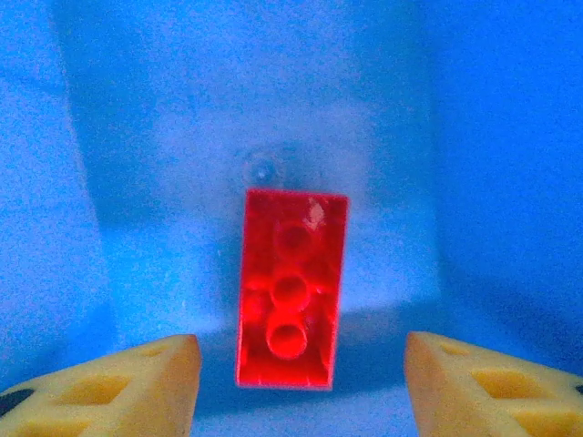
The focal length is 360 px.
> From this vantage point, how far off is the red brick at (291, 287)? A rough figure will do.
Roughly 0.12 m
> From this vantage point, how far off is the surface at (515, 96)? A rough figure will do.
Roughly 0.09 m
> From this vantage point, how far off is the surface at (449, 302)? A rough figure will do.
Roughly 0.14 m
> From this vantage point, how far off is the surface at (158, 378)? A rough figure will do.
Roughly 0.07 m
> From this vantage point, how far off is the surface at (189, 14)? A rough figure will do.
Roughly 0.12 m
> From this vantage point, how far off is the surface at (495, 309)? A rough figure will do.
Roughly 0.11 m
